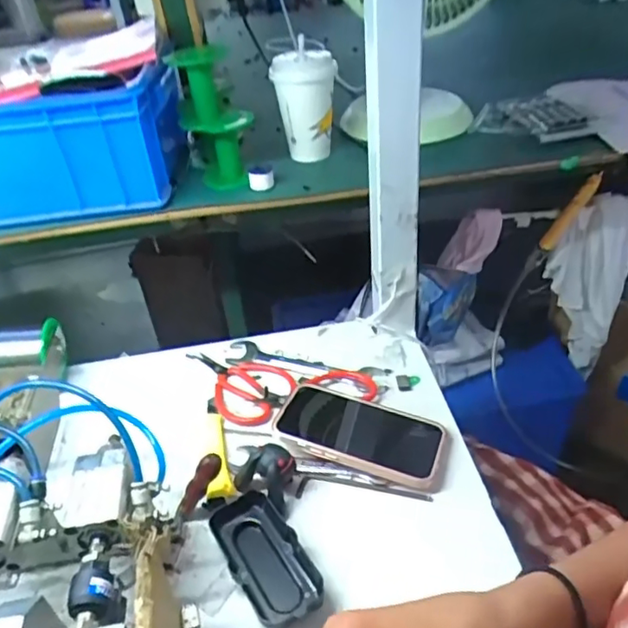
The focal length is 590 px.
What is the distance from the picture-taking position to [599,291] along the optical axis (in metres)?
0.975

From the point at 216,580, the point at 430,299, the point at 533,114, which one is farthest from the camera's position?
the point at 430,299

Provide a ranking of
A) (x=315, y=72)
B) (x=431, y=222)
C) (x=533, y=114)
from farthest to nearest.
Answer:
(x=431, y=222)
(x=533, y=114)
(x=315, y=72)

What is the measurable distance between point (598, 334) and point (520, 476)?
18.11 inches

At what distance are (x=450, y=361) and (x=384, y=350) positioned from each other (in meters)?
0.450

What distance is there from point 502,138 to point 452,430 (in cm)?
40.9

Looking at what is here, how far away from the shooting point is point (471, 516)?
484 mm

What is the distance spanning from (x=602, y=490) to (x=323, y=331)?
33.80 inches

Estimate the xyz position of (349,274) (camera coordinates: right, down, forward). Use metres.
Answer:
(0.077, -0.085, 1.264)

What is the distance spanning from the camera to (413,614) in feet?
0.842

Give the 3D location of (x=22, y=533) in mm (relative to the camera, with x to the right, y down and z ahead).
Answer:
(-197, 148, 396)

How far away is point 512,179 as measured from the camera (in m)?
0.710

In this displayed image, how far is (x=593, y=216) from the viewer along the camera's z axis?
0.935 metres

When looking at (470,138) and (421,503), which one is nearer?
(421,503)

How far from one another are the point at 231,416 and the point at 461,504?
233 millimetres

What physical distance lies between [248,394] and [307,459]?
0.368ft

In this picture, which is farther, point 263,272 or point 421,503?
point 263,272

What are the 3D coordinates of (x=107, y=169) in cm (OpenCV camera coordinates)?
(-21.5, -15.0, 61.2)

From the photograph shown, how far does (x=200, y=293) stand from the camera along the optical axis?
1.597 m

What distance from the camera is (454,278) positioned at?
0.979 meters

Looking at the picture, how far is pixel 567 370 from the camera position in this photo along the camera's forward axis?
1.106 m

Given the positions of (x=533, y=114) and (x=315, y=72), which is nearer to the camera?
(x=315, y=72)

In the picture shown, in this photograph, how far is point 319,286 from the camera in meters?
1.329
